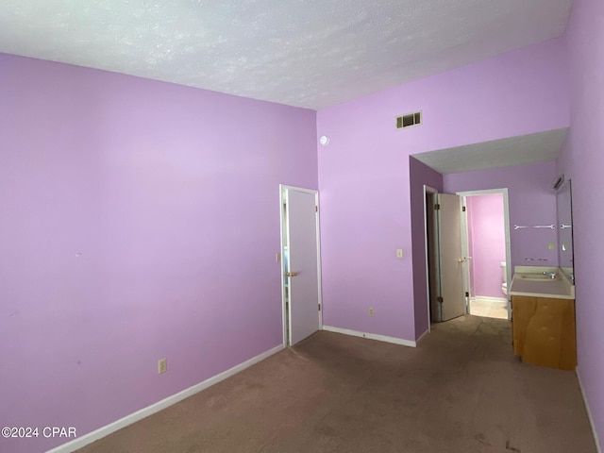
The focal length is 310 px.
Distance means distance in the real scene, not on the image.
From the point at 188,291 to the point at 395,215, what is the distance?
2460 millimetres

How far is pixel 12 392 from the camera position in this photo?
1.82 meters

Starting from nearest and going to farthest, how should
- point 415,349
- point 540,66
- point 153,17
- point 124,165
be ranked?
point 153,17 < point 124,165 < point 540,66 < point 415,349

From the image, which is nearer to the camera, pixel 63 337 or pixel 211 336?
pixel 63 337

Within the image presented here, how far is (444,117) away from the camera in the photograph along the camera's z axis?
3.33m

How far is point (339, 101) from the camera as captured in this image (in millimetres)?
3914

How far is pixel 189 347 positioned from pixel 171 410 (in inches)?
18.6

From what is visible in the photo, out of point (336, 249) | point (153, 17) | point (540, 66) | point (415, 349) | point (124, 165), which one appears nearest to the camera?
point (153, 17)

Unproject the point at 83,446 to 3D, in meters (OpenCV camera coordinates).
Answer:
(-1.46, 1.48, 2.05)

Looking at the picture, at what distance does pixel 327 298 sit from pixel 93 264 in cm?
287

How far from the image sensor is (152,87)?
100 inches

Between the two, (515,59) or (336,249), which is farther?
(336,249)

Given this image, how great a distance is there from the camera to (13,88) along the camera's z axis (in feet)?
6.20

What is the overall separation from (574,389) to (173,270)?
3.50 meters

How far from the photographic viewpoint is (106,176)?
2.24 meters

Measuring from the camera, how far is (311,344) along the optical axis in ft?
12.3

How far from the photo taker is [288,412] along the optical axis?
2.37m

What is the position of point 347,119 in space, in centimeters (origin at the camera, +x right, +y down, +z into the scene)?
(60, -140, 400)

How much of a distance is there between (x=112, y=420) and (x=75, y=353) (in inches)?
23.1

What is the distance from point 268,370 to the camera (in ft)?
10.2

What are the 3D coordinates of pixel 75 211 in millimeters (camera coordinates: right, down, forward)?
(-1548, -100, 2088)

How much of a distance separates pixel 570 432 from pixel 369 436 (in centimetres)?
133

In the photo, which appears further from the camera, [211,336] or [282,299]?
[282,299]
